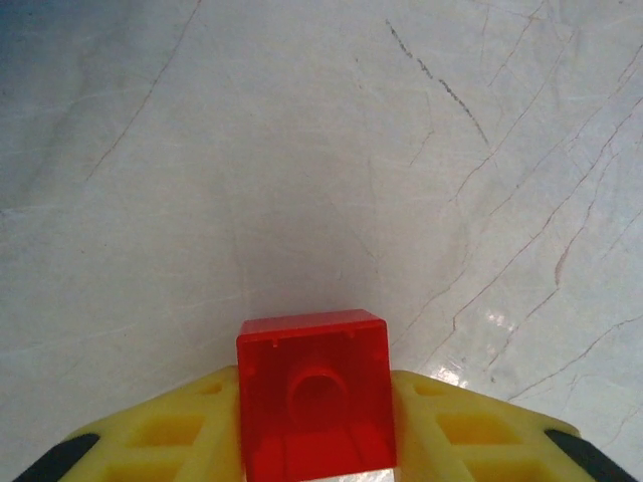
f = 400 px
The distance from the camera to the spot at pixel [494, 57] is 11.5 centimeters.
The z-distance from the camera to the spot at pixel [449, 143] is 11.3 centimeters.
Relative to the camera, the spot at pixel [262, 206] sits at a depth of 10.5 centimeters.
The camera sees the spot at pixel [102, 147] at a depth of 9.9 centimeters.
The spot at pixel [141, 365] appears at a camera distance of 9.9 centimeters.
